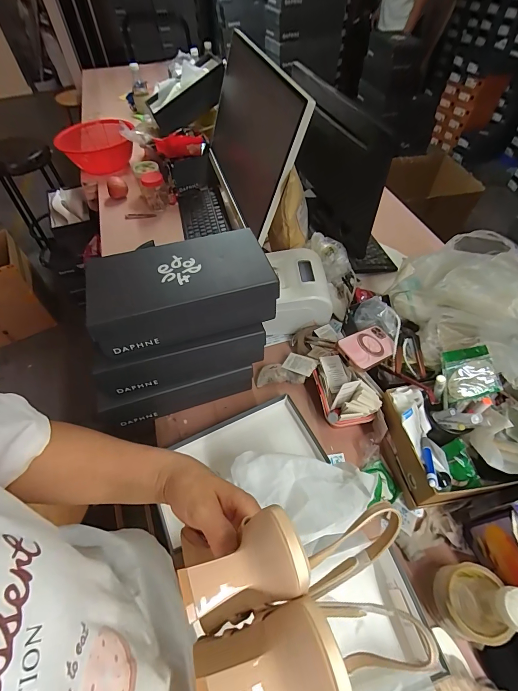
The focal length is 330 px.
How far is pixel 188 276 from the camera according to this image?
21.08 inches

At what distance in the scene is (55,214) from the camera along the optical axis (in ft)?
4.694

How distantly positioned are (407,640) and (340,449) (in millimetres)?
280

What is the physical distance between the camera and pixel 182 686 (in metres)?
0.307

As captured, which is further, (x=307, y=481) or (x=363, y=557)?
(x=307, y=481)

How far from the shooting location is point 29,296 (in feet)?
4.949

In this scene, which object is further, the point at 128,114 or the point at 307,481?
the point at 128,114

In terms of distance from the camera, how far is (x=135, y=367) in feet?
1.816

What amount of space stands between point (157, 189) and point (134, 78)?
3.155ft

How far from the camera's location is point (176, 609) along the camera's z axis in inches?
15.42

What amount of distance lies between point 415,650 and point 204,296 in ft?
1.893

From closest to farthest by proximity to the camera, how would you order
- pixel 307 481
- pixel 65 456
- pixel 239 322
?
pixel 65 456 < pixel 307 481 < pixel 239 322

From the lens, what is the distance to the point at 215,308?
1.767 ft

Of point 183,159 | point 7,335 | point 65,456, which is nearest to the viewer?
point 65,456

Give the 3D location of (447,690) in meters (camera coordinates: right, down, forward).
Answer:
(0.241, 0.441, 0.422)

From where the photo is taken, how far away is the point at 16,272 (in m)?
1.345

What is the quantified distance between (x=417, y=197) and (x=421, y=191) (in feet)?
0.257

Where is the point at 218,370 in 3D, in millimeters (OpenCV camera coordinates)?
(-78, 48, 630)

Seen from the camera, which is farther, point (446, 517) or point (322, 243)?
point (322, 243)

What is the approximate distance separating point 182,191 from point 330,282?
0.624 metres

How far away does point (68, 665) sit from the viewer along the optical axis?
0.665ft

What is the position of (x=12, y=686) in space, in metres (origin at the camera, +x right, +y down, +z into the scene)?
(-0.130, 0.180, 0.174)

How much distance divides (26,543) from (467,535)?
61.2 centimetres
